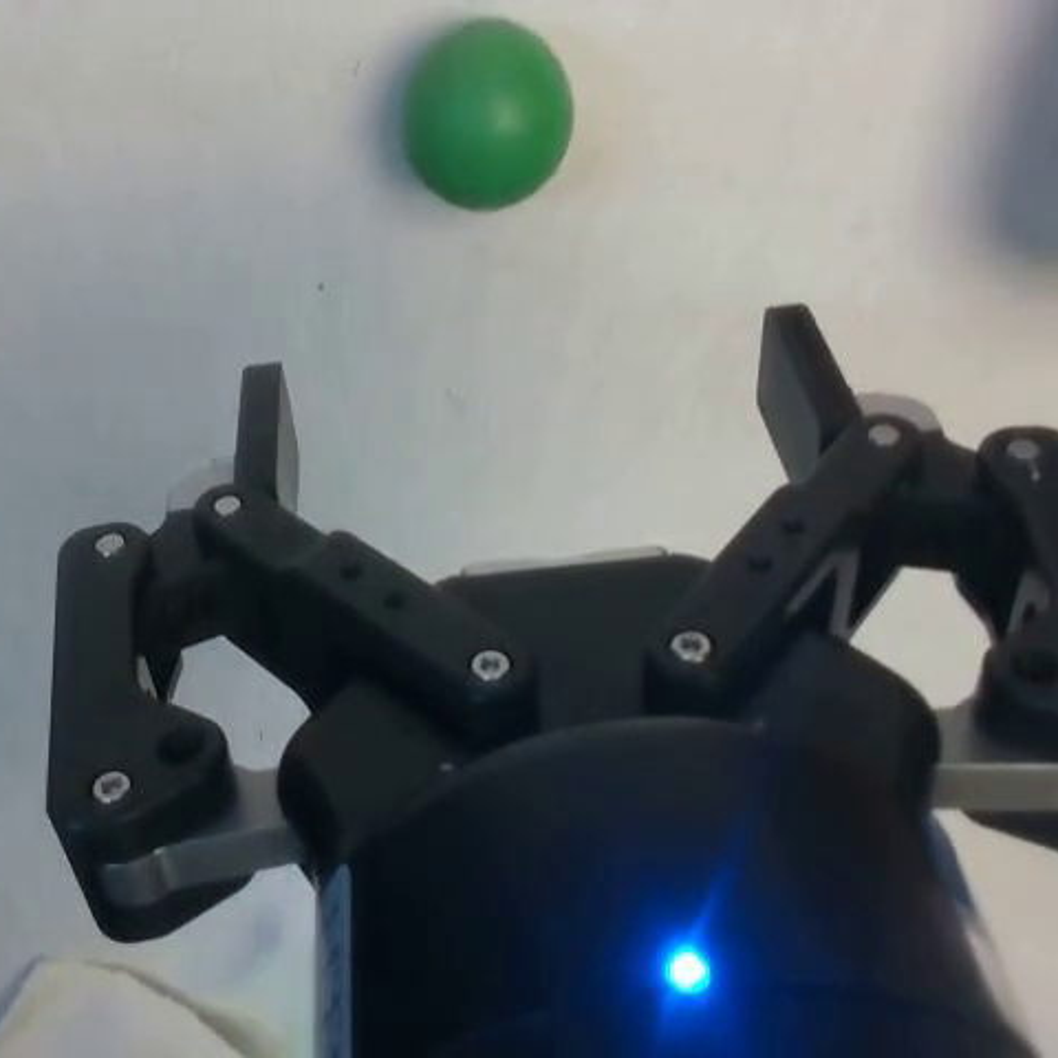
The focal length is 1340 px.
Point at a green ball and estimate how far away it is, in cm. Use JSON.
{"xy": [486, 115], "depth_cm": 31.9}
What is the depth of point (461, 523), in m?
0.443
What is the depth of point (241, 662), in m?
0.482
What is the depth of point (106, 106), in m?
0.358
